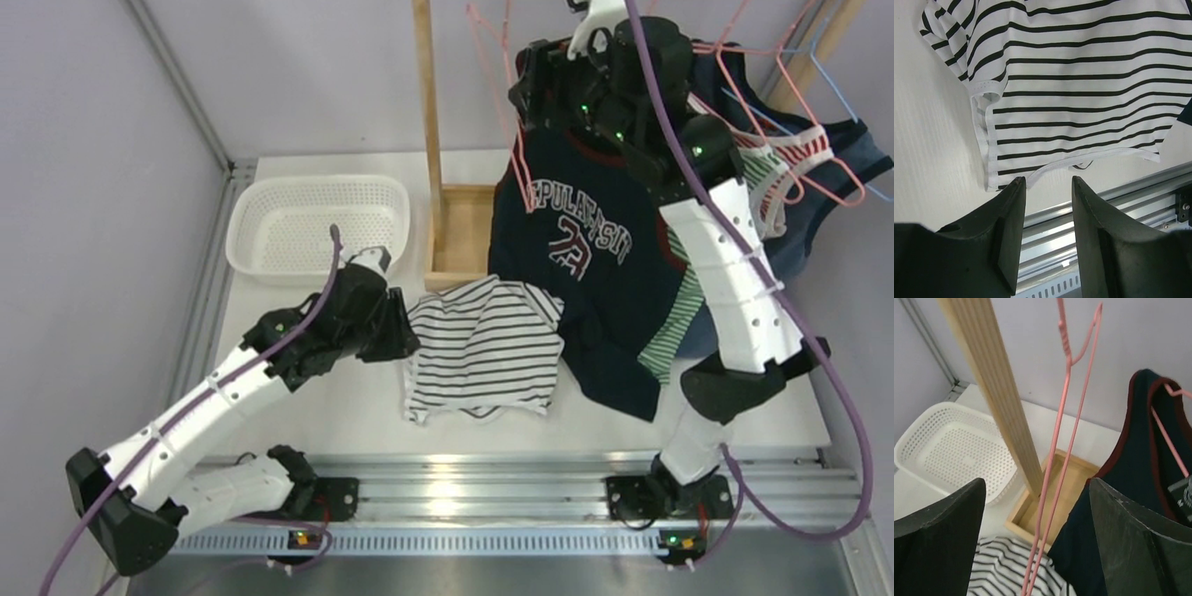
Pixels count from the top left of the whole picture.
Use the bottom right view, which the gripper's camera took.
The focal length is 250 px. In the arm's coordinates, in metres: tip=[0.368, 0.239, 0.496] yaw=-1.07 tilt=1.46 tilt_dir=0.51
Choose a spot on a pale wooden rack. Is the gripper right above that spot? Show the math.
Pale wooden rack: at (999, 387)
Going straight down, the gripper lands at: (1063, 570)
Gap right in the image ≈ -0.057 m
Gap up in the image ≈ 0.160 m
Image right, in the arm's axes = (cos(yaw), sin(yaw)) = (cos(-1.07), sin(-1.07)) = (0.480, -0.877)
Image up, in the arm's axes = (-sin(yaw), cos(yaw)) = (0.877, 0.480)
Move = gap right × image right + gap up × image up = -0.057 × (0.480, -0.877) + 0.160 × (0.877, 0.480) = (0.113, 0.127) m
Goal = tip + move = (0.368, 0.239) + (0.113, 0.127) = (0.481, 0.366) m
Length of the move = √(0.113² + 0.127²) = 0.170 m
Lined up (within 0.02 m)? 0.170 ≥ 0.02, so no
